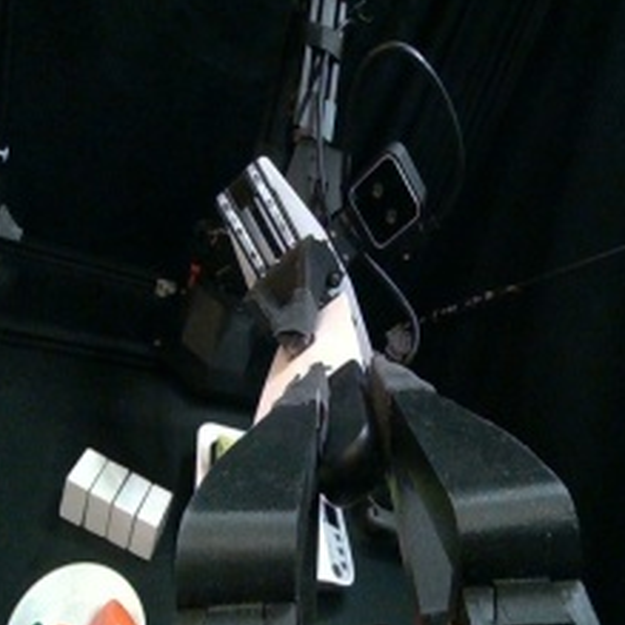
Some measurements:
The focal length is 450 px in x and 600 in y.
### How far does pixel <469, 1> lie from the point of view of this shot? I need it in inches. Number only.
20.5

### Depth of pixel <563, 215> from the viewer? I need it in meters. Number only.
0.560

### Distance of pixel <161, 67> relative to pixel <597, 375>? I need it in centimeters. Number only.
58.5

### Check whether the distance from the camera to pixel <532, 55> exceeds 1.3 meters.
Nope

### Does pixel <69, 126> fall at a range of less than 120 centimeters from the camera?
Yep

